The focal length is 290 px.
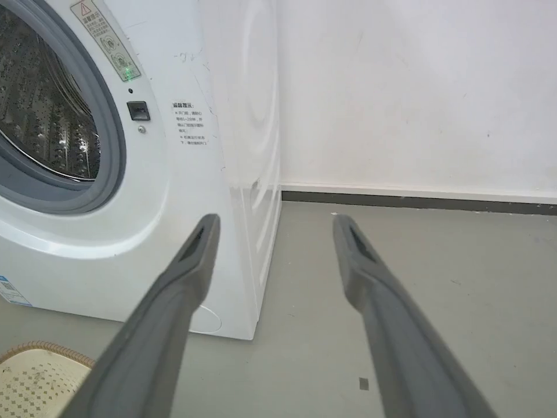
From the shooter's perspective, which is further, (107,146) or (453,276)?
(453,276)

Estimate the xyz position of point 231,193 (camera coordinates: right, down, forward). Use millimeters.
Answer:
(-60, -20, 357)

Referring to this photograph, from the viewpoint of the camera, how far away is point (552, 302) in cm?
63.6

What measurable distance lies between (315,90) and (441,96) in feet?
1.039

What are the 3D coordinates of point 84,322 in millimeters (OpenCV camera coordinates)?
(-448, 262, 637)

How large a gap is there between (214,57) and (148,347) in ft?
0.922

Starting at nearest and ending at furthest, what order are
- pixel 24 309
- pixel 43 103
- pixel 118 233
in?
pixel 118 233 < pixel 43 103 < pixel 24 309

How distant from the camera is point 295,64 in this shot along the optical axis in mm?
724

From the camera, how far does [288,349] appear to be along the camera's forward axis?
0.584 meters

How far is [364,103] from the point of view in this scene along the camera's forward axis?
2.479ft

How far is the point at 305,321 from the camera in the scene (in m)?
0.632

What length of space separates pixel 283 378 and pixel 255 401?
0.211ft

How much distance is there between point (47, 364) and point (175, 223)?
0.354 meters

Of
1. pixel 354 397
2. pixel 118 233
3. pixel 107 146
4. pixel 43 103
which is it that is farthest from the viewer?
pixel 43 103

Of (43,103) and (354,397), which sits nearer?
(354,397)

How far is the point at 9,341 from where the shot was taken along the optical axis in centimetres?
60.1

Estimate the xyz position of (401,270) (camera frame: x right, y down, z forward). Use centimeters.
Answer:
(31.0, 15.6, 72.8)

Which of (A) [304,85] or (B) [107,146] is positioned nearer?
(B) [107,146]

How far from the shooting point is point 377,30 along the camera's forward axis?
65.6cm

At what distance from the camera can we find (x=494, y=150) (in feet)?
2.558

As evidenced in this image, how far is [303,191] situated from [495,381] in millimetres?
646

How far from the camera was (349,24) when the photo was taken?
0.658 meters

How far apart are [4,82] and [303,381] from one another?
0.786 meters
